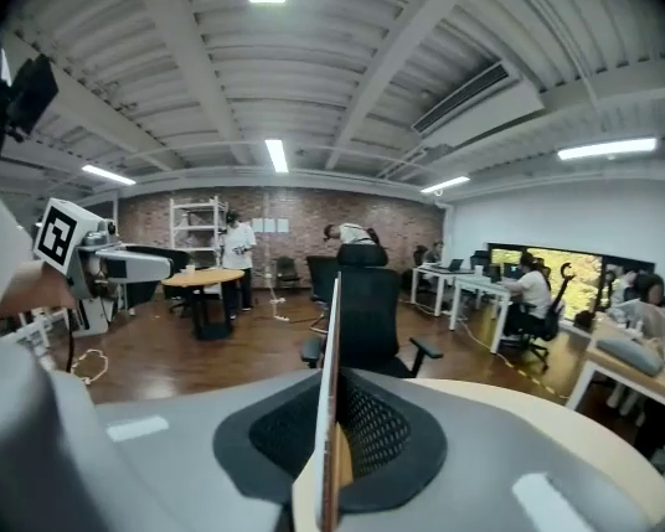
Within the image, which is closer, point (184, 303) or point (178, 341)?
point (178, 341)

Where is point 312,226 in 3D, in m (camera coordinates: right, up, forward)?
(-0.453, 0.883, 4.138)

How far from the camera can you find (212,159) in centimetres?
336.1

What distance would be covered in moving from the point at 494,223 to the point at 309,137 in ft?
13.260

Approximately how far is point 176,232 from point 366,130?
408.4 centimetres

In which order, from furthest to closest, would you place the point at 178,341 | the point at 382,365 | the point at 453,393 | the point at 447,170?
the point at 447,170
the point at 178,341
the point at 382,365
the point at 453,393

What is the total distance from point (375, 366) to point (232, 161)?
179.05 inches

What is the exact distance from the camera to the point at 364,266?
1.191 m

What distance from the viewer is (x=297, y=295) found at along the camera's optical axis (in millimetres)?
3662

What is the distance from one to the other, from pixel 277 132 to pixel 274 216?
1.737m

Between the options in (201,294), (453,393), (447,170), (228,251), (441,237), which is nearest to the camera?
(453,393)

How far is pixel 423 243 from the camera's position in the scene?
4.628m

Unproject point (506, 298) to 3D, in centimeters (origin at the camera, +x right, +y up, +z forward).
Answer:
(173.2, -29.2, 144.6)

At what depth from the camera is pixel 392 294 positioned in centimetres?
110.6

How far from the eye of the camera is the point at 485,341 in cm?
179.1

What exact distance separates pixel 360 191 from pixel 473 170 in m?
2.510

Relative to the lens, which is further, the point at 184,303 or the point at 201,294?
the point at 184,303

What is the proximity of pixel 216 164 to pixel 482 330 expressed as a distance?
580.9cm

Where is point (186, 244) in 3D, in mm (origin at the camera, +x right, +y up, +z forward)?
(-3044, 483, 3395)

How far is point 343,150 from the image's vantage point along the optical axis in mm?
2544

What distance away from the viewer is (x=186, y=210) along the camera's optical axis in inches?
129.16

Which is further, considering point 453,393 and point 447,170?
point 447,170

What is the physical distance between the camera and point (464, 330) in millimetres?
2125
